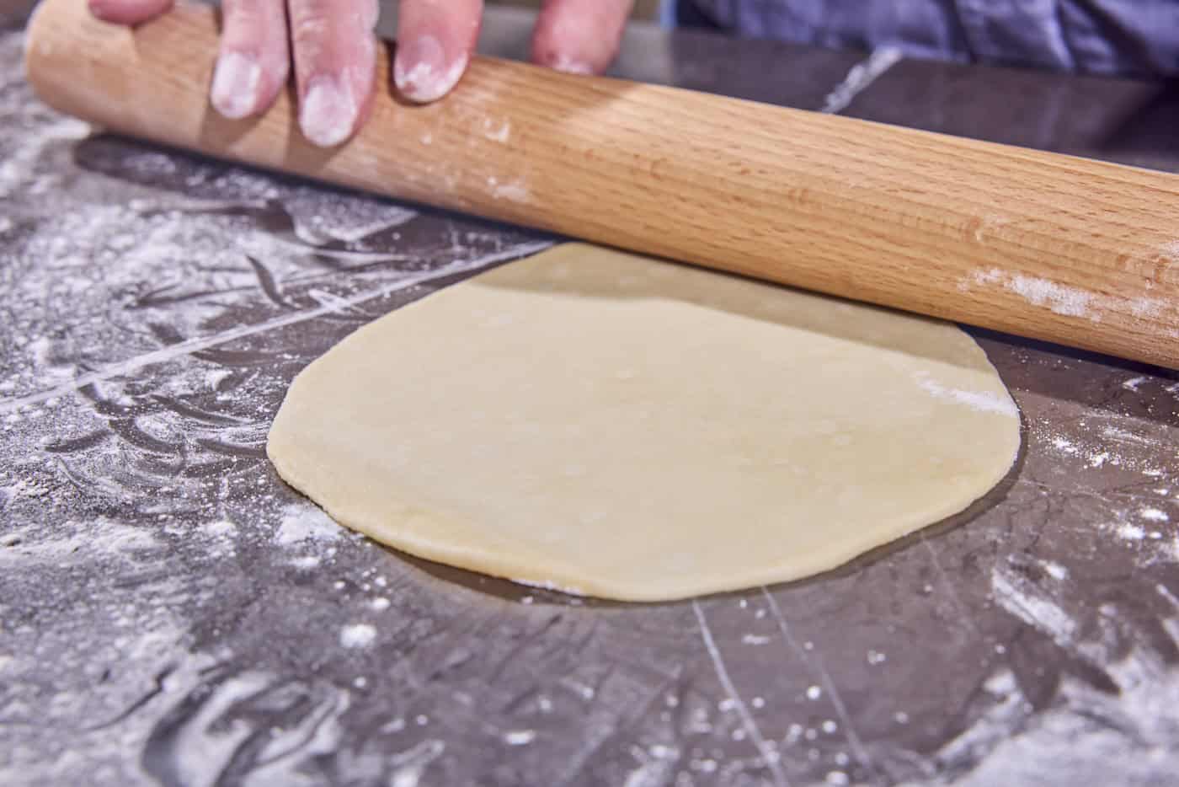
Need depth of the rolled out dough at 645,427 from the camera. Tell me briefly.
15.5 inches from the camera.

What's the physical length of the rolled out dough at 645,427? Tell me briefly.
Probably 6.5 inches.

